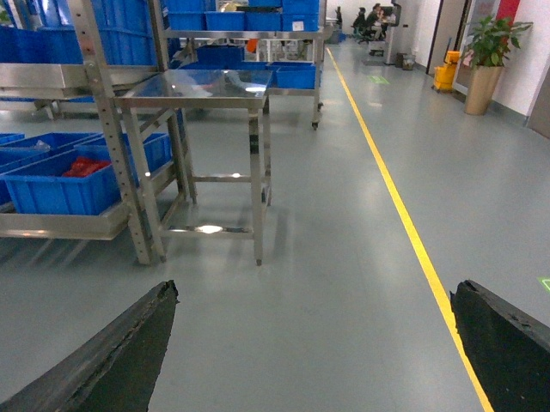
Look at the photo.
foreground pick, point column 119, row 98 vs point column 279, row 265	point column 119, row 98
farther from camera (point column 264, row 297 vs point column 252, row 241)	point column 252, row 241
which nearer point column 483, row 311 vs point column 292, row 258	point column 483, row 311
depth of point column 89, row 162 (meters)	1.69
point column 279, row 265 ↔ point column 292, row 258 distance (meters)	0.08
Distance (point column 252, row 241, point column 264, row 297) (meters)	0.42
